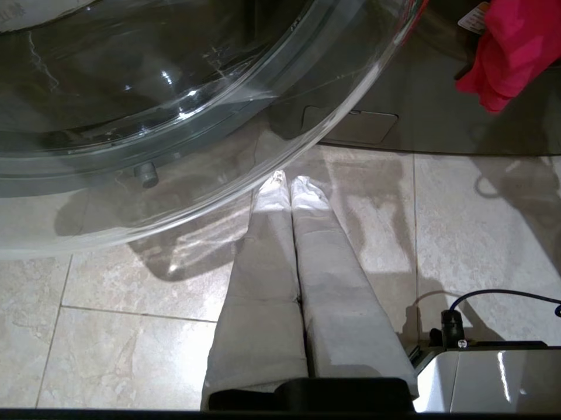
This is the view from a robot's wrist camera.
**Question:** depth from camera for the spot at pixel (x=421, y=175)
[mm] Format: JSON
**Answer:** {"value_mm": 849}

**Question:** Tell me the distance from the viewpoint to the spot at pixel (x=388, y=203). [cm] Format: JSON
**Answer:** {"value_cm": 82.4}

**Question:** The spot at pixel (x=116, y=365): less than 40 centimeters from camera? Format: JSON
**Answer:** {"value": false}

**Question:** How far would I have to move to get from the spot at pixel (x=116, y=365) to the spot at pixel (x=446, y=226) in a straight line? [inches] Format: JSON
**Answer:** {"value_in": 27.9}

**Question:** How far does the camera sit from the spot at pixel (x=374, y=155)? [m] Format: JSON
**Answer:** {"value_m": 0.856}

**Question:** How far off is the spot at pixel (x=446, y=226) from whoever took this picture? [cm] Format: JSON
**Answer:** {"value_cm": 81.7}

